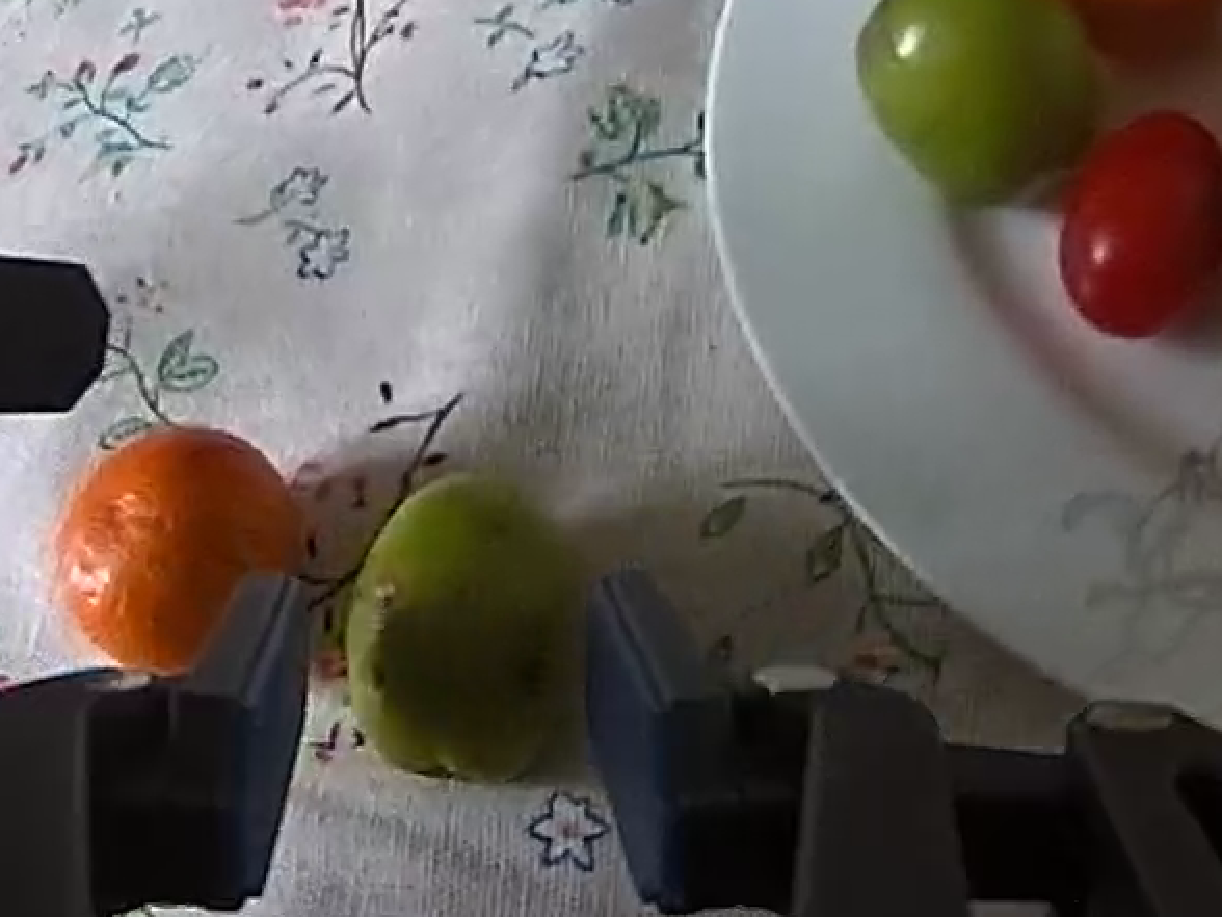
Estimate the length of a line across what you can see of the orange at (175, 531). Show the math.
Real span ~ 3.3 cm
Opposite edges: (71, 626), (262, 453)
Apparent span = sqrt((262 - 71)**2 + (626 - 453)**2) = 258 px
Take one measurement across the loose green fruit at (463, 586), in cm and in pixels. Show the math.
Real span ~ 3.0 cm
Opposite edges: (454, 777), (469, 474)
Apparent span = sqrt((469 - 454)**2 + (777 - 474)**2) = 303 px
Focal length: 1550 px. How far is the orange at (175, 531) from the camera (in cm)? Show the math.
Depth = focal length * real span / apparent span = 1550 * 3.3 / 258 = 19.8 cm
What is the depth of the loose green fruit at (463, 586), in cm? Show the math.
Depth = focal length * real span / apparent span = 1550 * 3.0 / 303 = 15.3 cm
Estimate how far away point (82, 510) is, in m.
0.195
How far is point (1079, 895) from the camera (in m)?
0.079
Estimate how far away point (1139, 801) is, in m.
0.076
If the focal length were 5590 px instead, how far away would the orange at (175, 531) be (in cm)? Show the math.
Depth = focal length * real span / apparent span = 5590 * 3.3 / 258 = 71.5 cm
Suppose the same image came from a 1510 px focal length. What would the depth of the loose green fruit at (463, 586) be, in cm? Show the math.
Depth = focal length * real span / apparent span = 1510 * 3.0 / 303 = 15.0 cm
